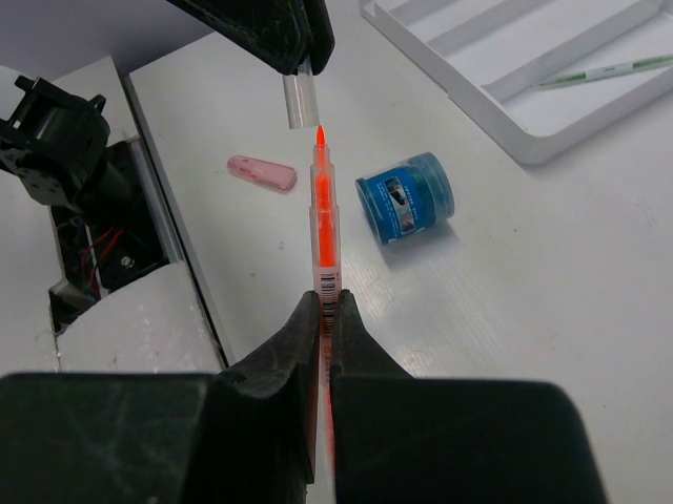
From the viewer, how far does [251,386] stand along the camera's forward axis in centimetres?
6.8

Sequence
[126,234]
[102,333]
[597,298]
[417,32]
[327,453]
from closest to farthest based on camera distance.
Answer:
[327,453] < [597,298] < [102,333] < [126,234] < [417,32]

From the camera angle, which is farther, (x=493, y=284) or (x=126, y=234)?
(x=126, y=234)

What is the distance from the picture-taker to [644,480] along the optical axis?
0.277 metres

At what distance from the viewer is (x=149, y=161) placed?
0.514m

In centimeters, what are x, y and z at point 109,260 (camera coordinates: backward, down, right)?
(-43.1, 1.3, -24.8)

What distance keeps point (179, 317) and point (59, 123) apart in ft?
0.644

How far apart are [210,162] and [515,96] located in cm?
35.1

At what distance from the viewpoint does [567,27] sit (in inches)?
18.91

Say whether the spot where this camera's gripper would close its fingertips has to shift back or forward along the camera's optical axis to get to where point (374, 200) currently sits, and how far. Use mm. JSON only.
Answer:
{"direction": "forward", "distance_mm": 198}

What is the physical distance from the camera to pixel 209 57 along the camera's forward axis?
0.577 meters

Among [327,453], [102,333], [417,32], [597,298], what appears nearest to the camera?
[327,453]

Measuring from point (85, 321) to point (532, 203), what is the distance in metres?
0.450

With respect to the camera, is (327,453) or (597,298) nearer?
(327,453)

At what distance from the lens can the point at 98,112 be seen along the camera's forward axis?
376 mm

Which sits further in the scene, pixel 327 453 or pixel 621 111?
pixel 621 111

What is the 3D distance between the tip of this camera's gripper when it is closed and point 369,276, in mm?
233

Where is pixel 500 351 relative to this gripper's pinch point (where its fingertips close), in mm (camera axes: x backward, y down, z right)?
(-182, 63, 130)

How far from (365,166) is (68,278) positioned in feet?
1.115

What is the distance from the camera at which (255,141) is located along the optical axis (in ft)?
1.592

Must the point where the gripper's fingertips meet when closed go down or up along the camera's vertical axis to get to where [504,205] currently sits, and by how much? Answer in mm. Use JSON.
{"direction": "up", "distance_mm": 61}

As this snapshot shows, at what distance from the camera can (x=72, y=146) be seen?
1.153 ft

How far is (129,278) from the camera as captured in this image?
418 mm

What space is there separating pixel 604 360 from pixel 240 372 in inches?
12.97

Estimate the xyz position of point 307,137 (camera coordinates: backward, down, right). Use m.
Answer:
(-0.474, -0.129, -0.044)

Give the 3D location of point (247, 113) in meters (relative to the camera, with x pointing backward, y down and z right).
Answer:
(-0.509, -0.167, -0.121)

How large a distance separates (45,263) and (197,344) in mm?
226
